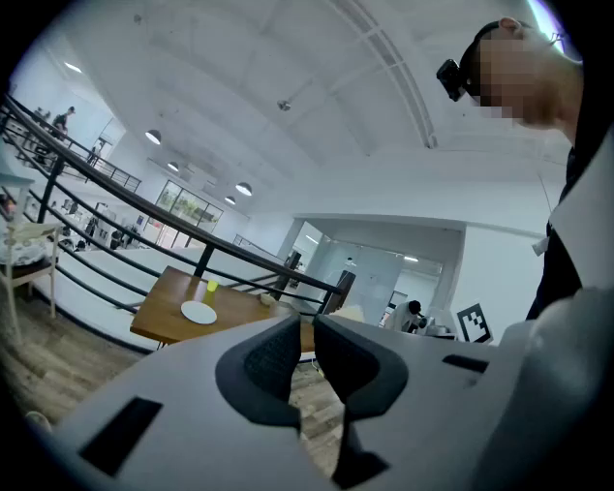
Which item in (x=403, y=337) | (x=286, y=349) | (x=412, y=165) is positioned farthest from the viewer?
(x=412, y=165)

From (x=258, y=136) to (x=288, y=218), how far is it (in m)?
2.60

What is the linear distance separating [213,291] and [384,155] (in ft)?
11.64

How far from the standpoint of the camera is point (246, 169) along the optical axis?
476.1cm

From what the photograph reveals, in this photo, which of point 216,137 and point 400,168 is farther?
point 216,137

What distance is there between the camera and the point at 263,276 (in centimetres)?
302.7

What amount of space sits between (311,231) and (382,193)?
3.21m

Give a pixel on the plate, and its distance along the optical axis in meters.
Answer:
(198, 312), 0.545 meters

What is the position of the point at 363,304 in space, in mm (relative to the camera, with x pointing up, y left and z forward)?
(-1698, -1623, 3887)

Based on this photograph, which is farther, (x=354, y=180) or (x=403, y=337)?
(x=354, y=180)

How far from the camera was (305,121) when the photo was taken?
108.52 inches

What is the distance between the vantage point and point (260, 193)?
573.2cm

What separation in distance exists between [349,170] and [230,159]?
13.048 ft

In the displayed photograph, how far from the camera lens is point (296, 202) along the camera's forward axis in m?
4.37

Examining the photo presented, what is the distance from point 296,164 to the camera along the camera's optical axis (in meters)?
4.20

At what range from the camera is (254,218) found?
599.1 centimetres

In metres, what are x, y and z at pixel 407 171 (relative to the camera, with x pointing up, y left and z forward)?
(1.251, -1.693, 2.051)

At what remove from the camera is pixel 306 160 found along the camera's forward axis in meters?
3.96
